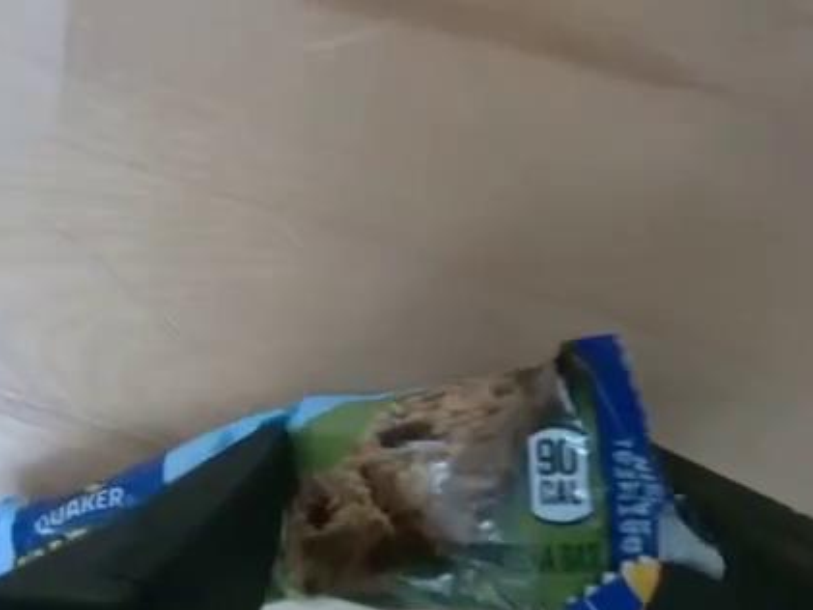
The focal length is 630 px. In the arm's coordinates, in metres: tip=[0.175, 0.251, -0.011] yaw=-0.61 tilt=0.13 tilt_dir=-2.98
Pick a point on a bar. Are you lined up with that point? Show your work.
Bar: at (435, 506)
Spot straight below the gripper: (454, 455)
Offset right in the picture: about -0.004 m
Offset up in the picture: about 0.012 m, ignoring height (the point only appears below the landing spot because of the viewpoint)
Picture right, in the arm's axes = (cos(yaw), sin(yaw)) = (cos(-0.61), sin(-0.61)) = (0.820, -0.573)
Picture up, in the arm's axes = (-sin(yaw), cos(yaw)) = (0.573, 0.820)
Move = offset right * picture right + offset up * picture up = -0.004 * (0.820, -0.573) + 0.012 * (0.573, 0.820) = (0.004, 0.012) m
New position = tip + move = (0.175, 0.251) + (0.004, 0.012) = (0.179, 0.263) m
Distance to move = sqrt(0.004^2 + 0.012^2) = 0.013 m
Lined up (within 0.02 m)? 0.013 < 0.02, so yes
